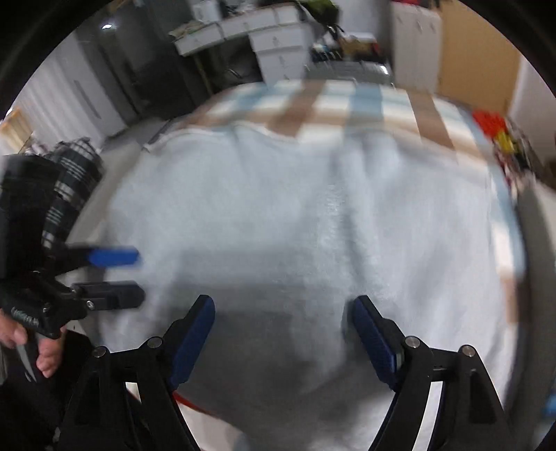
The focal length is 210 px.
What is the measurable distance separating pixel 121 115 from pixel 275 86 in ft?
7.926

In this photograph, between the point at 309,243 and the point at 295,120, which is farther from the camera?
the point at 295,120

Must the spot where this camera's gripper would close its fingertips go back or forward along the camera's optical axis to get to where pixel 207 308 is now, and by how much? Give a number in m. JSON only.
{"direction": "back", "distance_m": 0.024}

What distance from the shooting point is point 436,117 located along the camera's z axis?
0.284 meters

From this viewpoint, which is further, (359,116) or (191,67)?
(191,67)

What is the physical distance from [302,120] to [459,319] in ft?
1.114

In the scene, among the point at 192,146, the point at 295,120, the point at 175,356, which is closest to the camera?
the point at 175,356

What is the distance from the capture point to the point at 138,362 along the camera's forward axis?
0.056m

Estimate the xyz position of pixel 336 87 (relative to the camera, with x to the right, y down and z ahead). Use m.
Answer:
(0.115, -0.333, 0.374)

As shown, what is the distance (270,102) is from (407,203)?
359mm

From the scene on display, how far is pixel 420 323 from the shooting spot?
110 millimetres

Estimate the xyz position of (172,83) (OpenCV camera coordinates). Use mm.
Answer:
(-900, -1249, 1205)

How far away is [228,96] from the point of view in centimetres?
43.7

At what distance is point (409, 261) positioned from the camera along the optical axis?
0.420ft

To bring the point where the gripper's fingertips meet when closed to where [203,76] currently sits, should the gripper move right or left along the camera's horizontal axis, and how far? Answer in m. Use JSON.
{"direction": "left", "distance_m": 0.636}

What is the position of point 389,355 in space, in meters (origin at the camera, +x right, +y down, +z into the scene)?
(0.041, 0.046, 0.067)

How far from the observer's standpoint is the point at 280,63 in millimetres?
989

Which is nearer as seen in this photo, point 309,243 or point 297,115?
point 309,243

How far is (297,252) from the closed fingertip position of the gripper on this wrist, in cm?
3.3

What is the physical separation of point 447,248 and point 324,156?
13.3 centimetres

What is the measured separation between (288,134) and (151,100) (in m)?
2.012

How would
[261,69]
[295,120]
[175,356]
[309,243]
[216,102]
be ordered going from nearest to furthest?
[175,356]
[309,243]
[295,120]
[216,102]
[261,69]

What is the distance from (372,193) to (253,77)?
150.4cm

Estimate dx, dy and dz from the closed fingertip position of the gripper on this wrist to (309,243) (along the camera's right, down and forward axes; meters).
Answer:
(0.017, -0.033, 0.020)

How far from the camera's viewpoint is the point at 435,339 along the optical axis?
4.02 inches

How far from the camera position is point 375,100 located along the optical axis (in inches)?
12.96

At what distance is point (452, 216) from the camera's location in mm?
135
